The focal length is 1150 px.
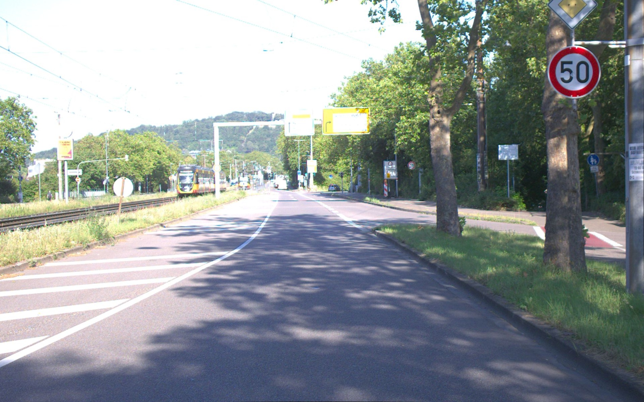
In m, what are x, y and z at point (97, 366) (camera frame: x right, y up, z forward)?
(-1.85, -1.40, 9.56)

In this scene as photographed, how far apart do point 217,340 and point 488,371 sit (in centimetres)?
288

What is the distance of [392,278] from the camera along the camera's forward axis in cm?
1858

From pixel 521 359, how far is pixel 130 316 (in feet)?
16.3

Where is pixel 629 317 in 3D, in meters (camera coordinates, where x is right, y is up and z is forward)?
(3.08, -1.19, 11.45)

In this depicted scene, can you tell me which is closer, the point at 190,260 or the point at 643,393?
the point at 643,393

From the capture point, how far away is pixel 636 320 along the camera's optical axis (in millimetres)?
11352

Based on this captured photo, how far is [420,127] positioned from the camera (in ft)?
253

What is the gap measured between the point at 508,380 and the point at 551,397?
728 mm

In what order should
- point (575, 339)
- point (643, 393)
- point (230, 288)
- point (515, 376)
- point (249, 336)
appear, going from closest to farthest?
point (643, 393), point (515, 376), point (575, 339), point (249, 336), point (230, 288)

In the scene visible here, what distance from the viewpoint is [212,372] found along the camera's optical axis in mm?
9355

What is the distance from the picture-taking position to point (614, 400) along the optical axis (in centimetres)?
833

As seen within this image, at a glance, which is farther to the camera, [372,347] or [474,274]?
[474,274]

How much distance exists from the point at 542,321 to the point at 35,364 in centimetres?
521

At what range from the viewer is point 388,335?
1177 cm

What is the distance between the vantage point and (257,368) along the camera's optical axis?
9.47 meters

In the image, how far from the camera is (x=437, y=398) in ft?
27.4

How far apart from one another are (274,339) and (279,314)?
7.04ft

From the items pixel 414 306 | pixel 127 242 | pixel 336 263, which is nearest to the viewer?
pixel 414 306

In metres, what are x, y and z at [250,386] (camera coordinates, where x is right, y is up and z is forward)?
(-0.52, -1.42, 8.62)

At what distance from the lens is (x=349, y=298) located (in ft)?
50.6

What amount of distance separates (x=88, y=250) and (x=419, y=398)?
1725cm
